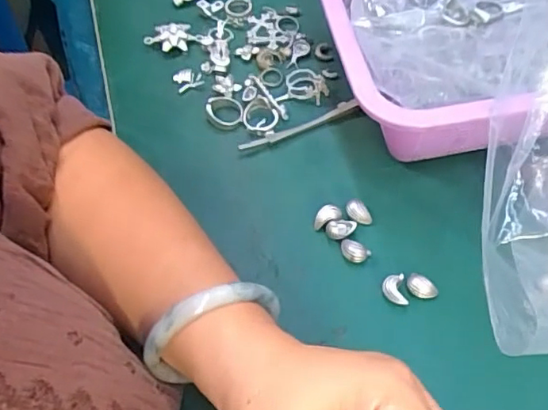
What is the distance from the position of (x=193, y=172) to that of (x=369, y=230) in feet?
0.441

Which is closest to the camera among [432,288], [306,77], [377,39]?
[432,288]

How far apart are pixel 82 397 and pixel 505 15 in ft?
1.247

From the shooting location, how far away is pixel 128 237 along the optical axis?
0.950 ft

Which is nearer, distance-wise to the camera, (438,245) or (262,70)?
(438,245)

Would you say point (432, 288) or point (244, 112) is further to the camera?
point (244, 112)

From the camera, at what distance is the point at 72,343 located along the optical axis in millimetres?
213

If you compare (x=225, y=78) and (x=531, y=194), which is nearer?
(x=531, y=194)

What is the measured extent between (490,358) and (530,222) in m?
0.082

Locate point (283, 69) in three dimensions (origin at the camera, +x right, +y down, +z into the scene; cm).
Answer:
(0.9, -10.7, 43.9)

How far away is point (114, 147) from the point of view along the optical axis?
328mm

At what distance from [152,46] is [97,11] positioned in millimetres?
75

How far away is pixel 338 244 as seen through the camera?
0.353m

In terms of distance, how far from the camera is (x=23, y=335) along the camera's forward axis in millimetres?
198

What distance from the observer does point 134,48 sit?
18.23 inches

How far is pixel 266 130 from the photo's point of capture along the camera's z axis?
15.93 inches

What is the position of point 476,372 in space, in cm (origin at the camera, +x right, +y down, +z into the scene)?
(11.6, 9.6, 29.7)

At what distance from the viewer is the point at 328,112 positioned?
0.410m

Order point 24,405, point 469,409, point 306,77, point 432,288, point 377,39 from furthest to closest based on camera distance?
point 306,77 > point 377,39 > point 432,288 > point 469,409 > point 24,405

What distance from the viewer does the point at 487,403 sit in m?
0.289

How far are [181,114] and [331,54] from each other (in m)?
0.128

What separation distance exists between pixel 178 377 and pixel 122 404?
0.062 metres

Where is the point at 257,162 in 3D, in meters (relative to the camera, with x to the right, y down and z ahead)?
(-0.011, -0.030, 0.399)
